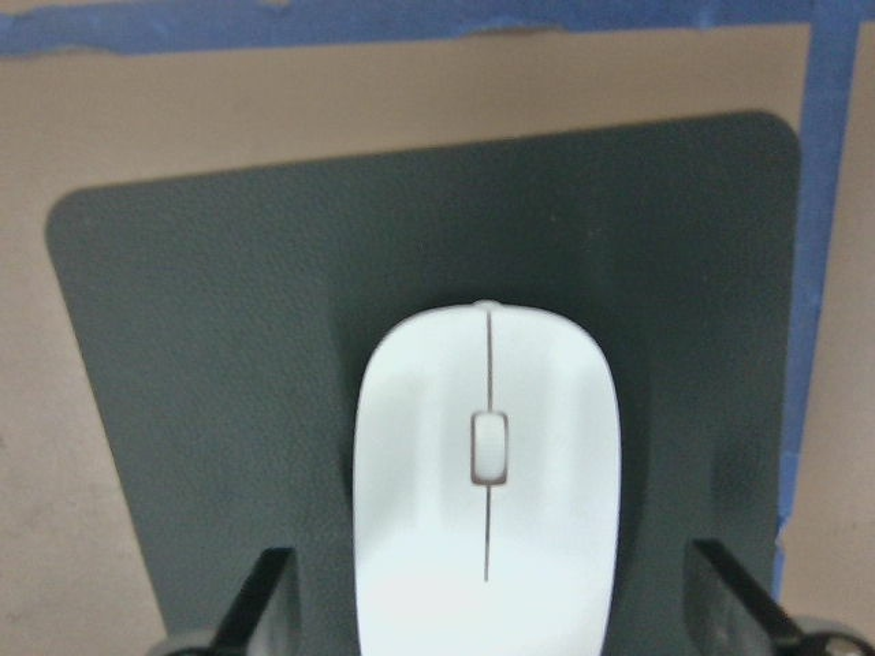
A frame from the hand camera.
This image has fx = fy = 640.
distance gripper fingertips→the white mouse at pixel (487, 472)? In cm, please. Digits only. 2.9
